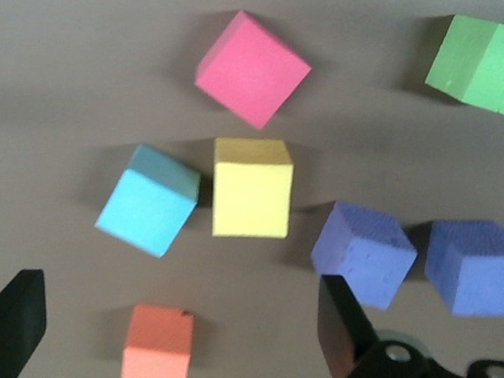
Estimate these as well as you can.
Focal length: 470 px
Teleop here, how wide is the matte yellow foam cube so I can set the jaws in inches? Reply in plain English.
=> The span of the matte yellow foam cube from edge to edge is 2.3 inches.
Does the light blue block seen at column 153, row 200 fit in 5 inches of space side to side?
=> yes
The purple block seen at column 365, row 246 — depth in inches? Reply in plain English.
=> The purple block seen at column 365, row 246 is at a depth of 15.2 inches.
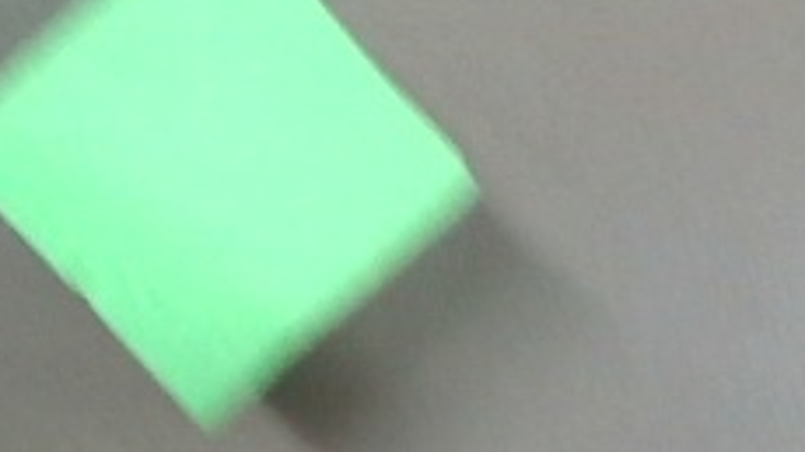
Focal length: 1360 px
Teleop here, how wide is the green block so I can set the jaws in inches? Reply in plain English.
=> The span of the green block from edge to edge is 2.3 inches.
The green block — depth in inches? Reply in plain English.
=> The green block is at a depth of 8.3 inches.
